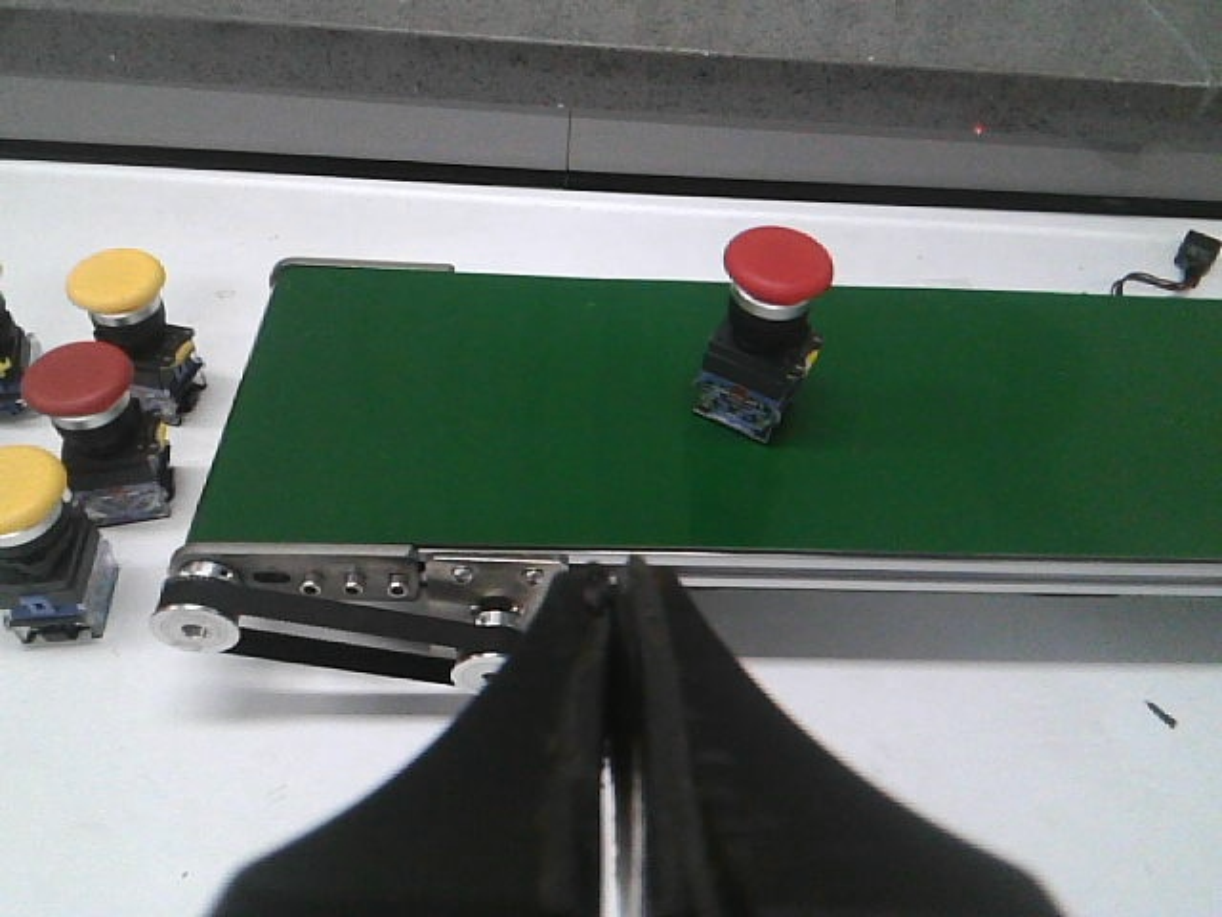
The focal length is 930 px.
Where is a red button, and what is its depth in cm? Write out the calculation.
Position in the image: (778, 266)
Edge pixels: (724, 265), (831, 265)
Apparent span = 831 − 724 = 107 px
Real span ≈ 3.6 cm
Distance = focal length × real span ÷ apparent span = 930 × 3.6 ÷ 107 = 31.3 cm
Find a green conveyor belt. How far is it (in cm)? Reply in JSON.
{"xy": [417, 409], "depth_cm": 36.2}
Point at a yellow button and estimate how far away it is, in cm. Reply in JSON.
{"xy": [117, 281], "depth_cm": 39.2}
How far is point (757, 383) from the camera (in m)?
0.342
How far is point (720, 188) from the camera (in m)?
0.603
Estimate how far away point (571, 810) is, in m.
0.066
